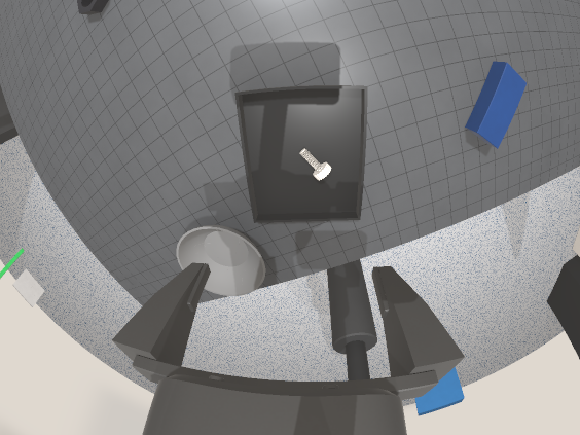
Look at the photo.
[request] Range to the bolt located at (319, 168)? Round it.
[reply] 24 centimetres or so.
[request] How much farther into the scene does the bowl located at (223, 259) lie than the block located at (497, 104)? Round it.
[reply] by 16 centimetres
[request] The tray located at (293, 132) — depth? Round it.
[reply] Depth: 23 centimetres.
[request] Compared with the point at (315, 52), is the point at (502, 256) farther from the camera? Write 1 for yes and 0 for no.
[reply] 1
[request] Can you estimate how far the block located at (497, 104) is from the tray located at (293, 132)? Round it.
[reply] Roughly 22 centimetres.
